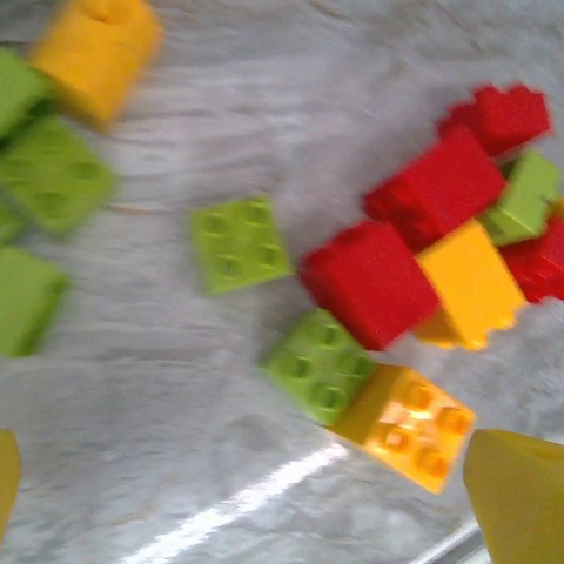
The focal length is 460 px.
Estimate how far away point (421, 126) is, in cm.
21.5
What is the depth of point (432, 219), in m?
0.175
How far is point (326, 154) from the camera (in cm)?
20.3
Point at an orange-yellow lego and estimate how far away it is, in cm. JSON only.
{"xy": [94, 52], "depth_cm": 15.7}
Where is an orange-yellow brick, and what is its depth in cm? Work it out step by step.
Location: (405, 422)
Endpoints: (383, 461), (430, 384)
Apparent size = sqrt((430 - 383)**2 + (461 - 384)**2) = 90 px
Real size ~ 3.0 cm
Distance = focal length * real size / apparent size = 460 * 3.0 / 90 = 15.3 cm
